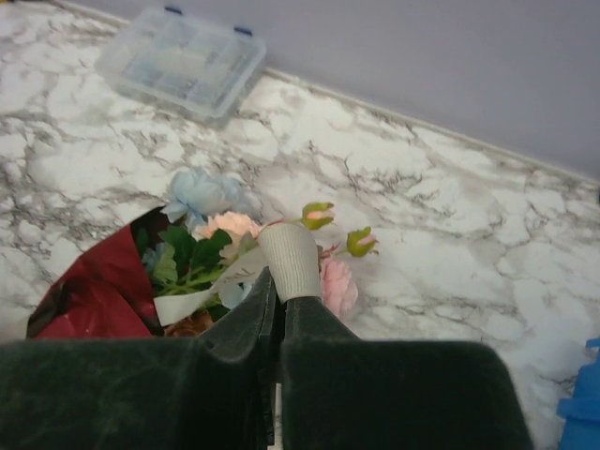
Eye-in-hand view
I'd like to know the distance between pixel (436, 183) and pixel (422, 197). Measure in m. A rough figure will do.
0.03 meters.
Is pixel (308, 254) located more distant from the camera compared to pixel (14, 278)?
No.
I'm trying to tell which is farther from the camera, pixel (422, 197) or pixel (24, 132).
Pixel (24, 132).
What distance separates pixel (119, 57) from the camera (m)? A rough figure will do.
0.51 meters.
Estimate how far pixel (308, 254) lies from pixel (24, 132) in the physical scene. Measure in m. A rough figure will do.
0.56 meters.
